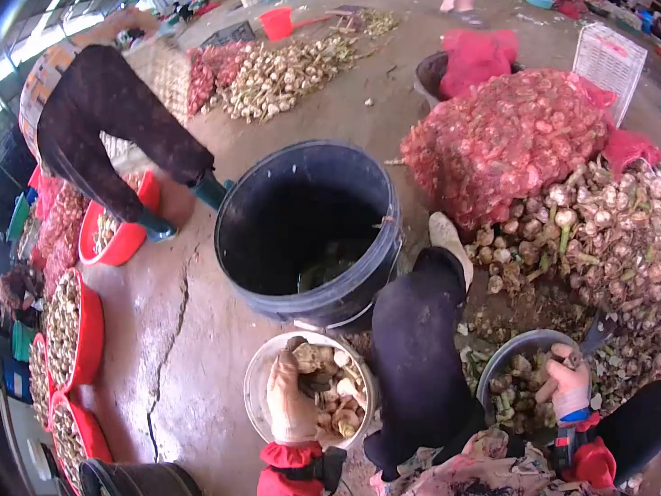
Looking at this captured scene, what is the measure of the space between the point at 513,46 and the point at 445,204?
39.14 inches

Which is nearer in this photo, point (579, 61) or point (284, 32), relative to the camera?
point (579, 61)

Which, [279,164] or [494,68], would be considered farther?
[494,68]

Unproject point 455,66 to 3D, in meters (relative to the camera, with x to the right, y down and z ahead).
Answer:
(0.481, -0.756, 0.891)

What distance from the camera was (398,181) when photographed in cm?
96.7

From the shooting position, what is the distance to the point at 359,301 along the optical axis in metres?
0.538

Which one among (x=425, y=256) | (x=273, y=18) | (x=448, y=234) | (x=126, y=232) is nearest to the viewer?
(x=425, y=256)

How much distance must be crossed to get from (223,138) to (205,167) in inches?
26.63

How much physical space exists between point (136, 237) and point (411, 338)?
134.9 centimetres

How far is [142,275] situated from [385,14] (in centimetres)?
268.8

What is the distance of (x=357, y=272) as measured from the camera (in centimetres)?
41.6

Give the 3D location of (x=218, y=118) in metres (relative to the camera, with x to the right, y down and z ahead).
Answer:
(-0.735, -0.806, 1.541)

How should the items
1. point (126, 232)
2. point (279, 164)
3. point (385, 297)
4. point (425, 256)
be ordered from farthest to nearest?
point (126, 232) → point (279, 164) → point (425, 256) → point (385, 297)

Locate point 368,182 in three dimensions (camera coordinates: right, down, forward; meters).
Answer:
(0.082, -0.147, 0.608)

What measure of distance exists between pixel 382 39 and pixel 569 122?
1.680m

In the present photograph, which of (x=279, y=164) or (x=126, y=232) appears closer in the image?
(x=279, y=164)

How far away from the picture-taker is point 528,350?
547 mm

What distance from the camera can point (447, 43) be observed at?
105.6 cm

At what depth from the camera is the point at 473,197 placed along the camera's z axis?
25.61 inches

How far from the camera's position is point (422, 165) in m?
0.794

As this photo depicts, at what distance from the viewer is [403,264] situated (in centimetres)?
85.7

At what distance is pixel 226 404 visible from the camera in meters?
0.776

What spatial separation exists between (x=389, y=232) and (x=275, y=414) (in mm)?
323
